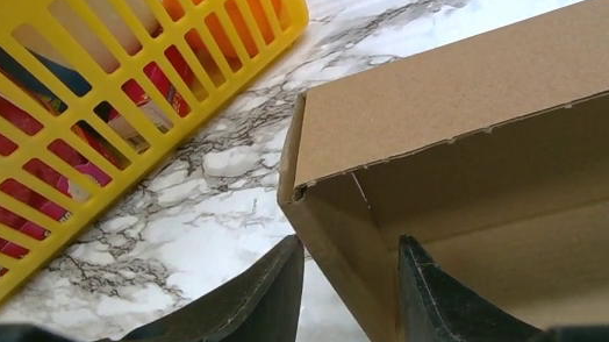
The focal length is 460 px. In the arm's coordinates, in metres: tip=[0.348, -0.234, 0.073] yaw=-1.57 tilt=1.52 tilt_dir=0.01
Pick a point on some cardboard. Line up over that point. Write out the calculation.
Cardboard: pixel (554, 149)
Going straight down, the gripper lands at: (350, 246)
Error right in the image ≈ 0.072 m
Error up in the image ≈ 0.033 m
Image right, in the arm's axes = (cos(yaw), sin(yaw)) = (cos(-1.57), sin(-1.57)) = (0.001, -1.000)
Image up, in the arm's axes = (-sin(yaw), cos(yaw)) = (1.000, 0.001)
Move = error right × image right + error up × image up = 0.072 × (0.001, -1.000) + 0.033 × (1.000, 0.001) = (0.033, -0.072) m
Target = tip + move = (0.348, -0.234) + (0.033, -0.072) = (0.381, -0.306) m
Distance to move = √(0.033² + (-0.072)²) = 0.079 m
Lined up already (within 0.02 m)? 0.079 ≥ 0.02, so no
